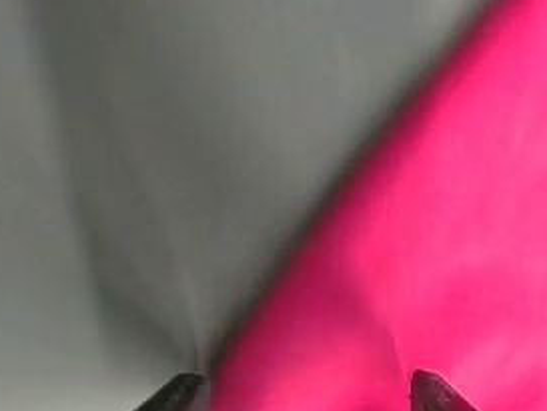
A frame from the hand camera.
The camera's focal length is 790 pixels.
1. From this vantage point, how far off is pixel (531, 143) in millimeters? Roughly is fine.
It's about 137 mm away.
2. From the camera's point of view, which is nearer: pixel (247, 87) or pixel (357, 351)?
Pixel (247, 87) is closest.
3. distance from camera to pixel (41, 113) in millimeters? Roughly is fine.
It's 116 mm away.
4. what is distance between pixel (281, 143) and pixel (41, 113)
In millimeters, please. Roughly is fine.
Somewhere around 38 mm.
5. From the viewpoint of this shot, is pixel (281, 143) under 80 mm away?
no
6. What is the depth value of pixel (141, 323) in millimeters? Roughly is fine.
Looks like 144 mm.
